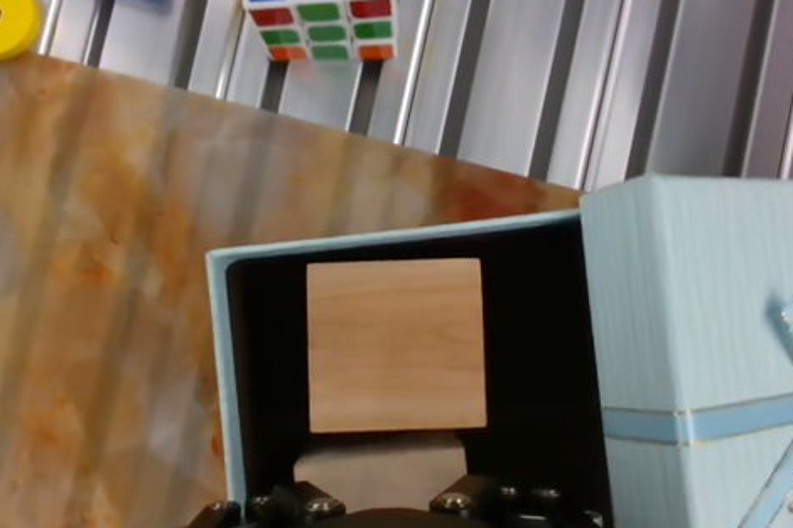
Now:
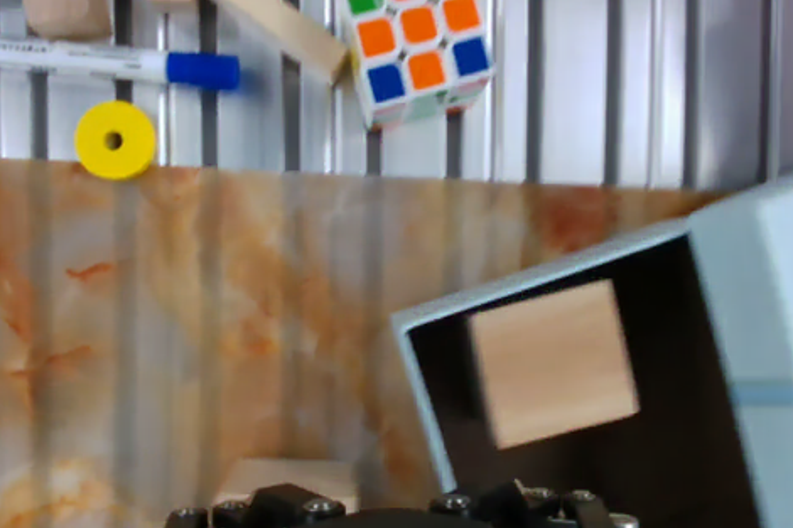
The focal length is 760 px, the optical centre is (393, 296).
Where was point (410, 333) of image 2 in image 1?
[228, 269]
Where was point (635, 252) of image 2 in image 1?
[513, 228]
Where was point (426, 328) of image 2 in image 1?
[247, 267]
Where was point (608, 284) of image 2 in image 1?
[475, 264]
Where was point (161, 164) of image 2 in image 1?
[39, 52]
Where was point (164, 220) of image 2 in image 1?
[26, 112]
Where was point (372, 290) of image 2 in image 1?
[237, 239]
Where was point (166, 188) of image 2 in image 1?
[35, 78]
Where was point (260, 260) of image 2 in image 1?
[118, 178]
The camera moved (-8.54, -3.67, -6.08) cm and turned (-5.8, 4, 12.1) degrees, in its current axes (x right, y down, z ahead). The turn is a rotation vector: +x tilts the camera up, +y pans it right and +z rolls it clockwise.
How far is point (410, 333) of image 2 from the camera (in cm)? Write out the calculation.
In image 1: (228, 269)
Lens distortion: small
Without the rotation = (228, 269) rotated by (5.8, -4, -12.1) degrees = (160, 233)
Shift in x = 160 - 410 = -250 px
Pixels from centre = 160 - 393 = -233 px
Depth = (focal length * move right - pixels from centre * move ahead) / shift = (760 * (-8.54) - (-233) * (-6.08)) / (-250) = (-6490.4 - 1416.64) / (-250) = -7907.04 / (-250) = 31.6 cm
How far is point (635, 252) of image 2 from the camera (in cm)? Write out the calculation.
In image 1: (513, 228)
Lens distortion: small
Without the rotation = (513, 228) rotated by (5.8, -4, -12.1) degrees = (436, 132)
Shift in x = 436 - 635 = -199 px
Pixels from centre = 436 - 393 = 43 px
Depth = (focal length * move right - pixels from centre * move ahead) / shift = (760 * (-8.54) - 43 * (-6.08)) / (-199) = (-6490.4 - (-261.44)) / (-199) = -6228.96 / (-199) = 31.3 cm
